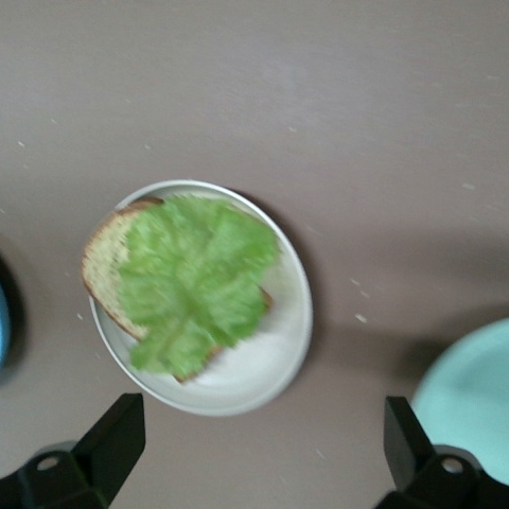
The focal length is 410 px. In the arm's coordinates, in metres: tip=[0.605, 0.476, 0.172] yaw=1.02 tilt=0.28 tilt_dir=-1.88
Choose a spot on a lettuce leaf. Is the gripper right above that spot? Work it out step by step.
Lettuce leaf: at (202, 253)
Spot straight below the gripper: (337, 292)
Offset right in the picture: about -0.097 m
Offset up in the picture: about 0.036 m
Picture right, in the arm's axes = (cos(yaw), sin(yaw)) = (cos(1.02), sin(1.02)) = (0.523, 0.852)
Picture up, in the arm's axes = (-sin(yaw), cos(yaw)) = (-0.852, 0.523)
Move = offset right * picture right + offset up * picture up = -0.097 * (0.523, 0.852) + 0.036 * (-0.852, 0.523) = (-0.081, -0.064) m
New position = tip + move = (0.605, 0.476) + (-0.081, -0.064) = (0.524, 0.412) m
Length of the move = sqrt((-0.081)^2 + (-0.064)^2) = 0.103 m
Lined up (within 0.02 m)? 0.103 >= 0.02, so no
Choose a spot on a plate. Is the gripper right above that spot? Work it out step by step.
Plate: at (244, 376)
Spot straight below the gripper: (337, 292)
Offset right in the picture: about -0.080 m
Offset up in the picture: about -0.078 m
Picture right, in the arm's axes = (cos(yaw), sin(yaw)) = (cos(1.02), sin(1.02)) = (0.523, 0.852)
Picture up, in the arm's axes = (-sin(yaw), cos(yaw)) = (-0.852, 0.523)
Move = offset right * picture right + offset up * picture up = -0.080 * (0.523, 0.852) + (-0.078) * (-0.852, 0.523) = (0.025, -0.109) m
New position = tip + move = (0.605, 0.476) + (0.025, -0.109) = (0.630, 0.367) m
Length of the move = sqrt(0.025^2 + (-0.109)^2) = 0.112 m
Lined up (within 0.02 m)? 0.112 >= 0.02, so no
